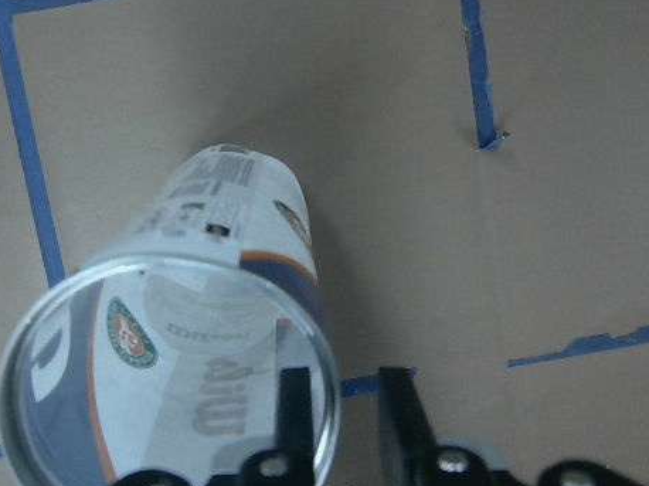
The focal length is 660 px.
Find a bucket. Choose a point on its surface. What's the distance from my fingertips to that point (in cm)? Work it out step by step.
Where the fingertips would meet: at (343, 411), depth ~ 16.0 cm
Bucket: at (145, 364), depth ~ 21.0 cm
Forward = object depth - fingertip depth = 21.0 - 16.0 = 5.0 cm
Right of the fingertips ~ -6.0 cm
Down from the fingertips ~ 0.3 cm
Distance = sqrt(forward**2 + right**2 + down**2) = sqrt(5.0**2 + (-6.0)**2 + 0.3**2) = 7.8 cm
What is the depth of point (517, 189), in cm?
35.8
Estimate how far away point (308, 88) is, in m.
0.350
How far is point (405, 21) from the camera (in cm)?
34.7
